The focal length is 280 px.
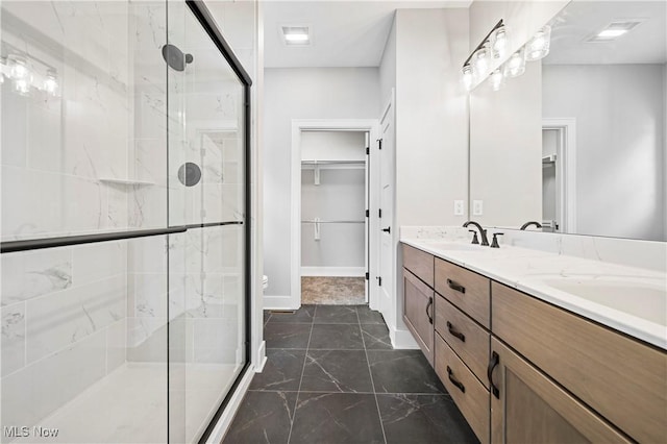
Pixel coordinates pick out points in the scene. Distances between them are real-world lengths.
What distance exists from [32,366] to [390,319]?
2.15m

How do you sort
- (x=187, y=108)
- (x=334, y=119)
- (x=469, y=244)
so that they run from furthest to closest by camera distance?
(x=334, y=119)
(x=469, y=244)
(x=187, y=108)

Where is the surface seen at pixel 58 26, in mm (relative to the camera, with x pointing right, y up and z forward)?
(-1141, 812, 1176)

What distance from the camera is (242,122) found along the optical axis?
69.2 inches

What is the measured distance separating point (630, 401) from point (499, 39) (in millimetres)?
2086

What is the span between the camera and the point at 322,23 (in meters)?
2.41

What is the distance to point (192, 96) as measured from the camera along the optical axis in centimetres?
133

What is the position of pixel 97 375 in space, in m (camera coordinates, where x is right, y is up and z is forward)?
(-1.16, -0.75, 1.39)

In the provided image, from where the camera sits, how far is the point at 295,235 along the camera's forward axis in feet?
10.1

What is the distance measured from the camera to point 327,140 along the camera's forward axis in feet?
15.3

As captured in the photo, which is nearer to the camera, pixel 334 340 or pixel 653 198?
pixel 653 198

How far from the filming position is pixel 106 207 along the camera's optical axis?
1430 mm

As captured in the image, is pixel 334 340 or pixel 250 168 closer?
pixel 250 168

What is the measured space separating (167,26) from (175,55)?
0.11 metres

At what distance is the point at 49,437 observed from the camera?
1.12 meters

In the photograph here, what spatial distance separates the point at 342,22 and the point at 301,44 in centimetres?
48

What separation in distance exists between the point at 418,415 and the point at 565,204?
50.8 inches

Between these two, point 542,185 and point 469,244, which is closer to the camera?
point 542,185

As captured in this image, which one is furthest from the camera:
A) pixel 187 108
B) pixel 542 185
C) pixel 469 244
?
pixel 469 244

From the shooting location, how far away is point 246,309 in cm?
179

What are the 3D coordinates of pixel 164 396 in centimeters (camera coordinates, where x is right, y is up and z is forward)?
(-70, -72, 117)

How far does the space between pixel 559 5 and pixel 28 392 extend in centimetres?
292

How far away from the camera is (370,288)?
3191 millimetres
